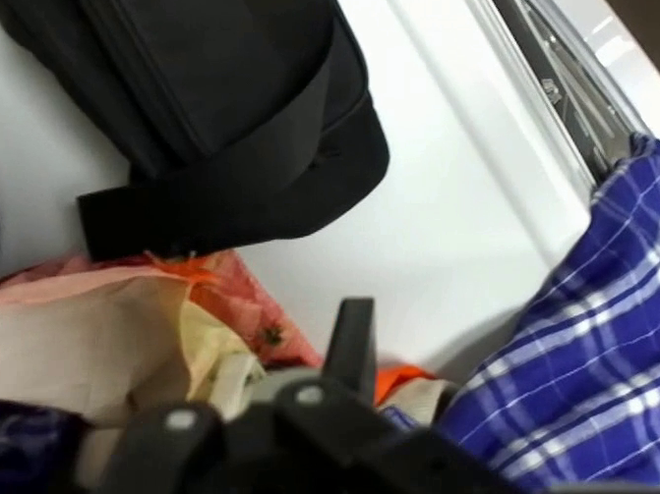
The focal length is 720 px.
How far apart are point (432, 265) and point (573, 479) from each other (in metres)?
0.16

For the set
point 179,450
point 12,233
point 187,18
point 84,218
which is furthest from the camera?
point 12,233

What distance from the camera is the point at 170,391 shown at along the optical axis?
0.35 m

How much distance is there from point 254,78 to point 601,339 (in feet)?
0.86

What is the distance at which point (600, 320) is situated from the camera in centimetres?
43.2

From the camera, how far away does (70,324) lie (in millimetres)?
339

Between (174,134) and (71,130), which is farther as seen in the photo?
(71,130)

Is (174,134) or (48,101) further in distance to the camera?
(48,101)

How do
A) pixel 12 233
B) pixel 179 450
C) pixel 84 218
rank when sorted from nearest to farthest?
1. pixel 179 450
2. pixel 84 218
3. pixel 12 233

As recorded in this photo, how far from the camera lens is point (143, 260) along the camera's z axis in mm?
413

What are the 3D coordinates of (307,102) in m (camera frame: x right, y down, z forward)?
(-0.010, -0.068, 0.342)

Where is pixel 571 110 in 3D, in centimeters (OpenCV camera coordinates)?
(17.2, -9.8, 49.6)

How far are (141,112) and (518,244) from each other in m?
0.23

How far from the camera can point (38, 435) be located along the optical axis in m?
0.33

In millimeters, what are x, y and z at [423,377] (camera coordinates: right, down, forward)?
(63, 88, 480)

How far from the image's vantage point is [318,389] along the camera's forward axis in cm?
11.8

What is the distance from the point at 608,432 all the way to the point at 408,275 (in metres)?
0.16

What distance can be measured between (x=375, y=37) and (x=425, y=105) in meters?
0.05

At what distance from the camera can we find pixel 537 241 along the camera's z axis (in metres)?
0.44

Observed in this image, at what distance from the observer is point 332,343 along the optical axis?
13.6cm

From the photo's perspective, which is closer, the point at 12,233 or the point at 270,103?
the point at 270,103

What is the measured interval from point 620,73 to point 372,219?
0.39 metres

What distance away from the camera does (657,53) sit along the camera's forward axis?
141.3 centimetres
